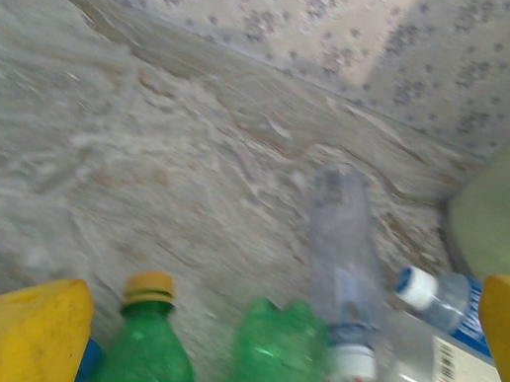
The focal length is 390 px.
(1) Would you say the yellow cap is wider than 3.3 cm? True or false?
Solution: false
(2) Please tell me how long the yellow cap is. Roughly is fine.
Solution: ~3 cm
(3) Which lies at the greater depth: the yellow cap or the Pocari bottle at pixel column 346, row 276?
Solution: the Pocari bottle
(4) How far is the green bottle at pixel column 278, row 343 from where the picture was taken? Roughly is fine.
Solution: ~23 cm
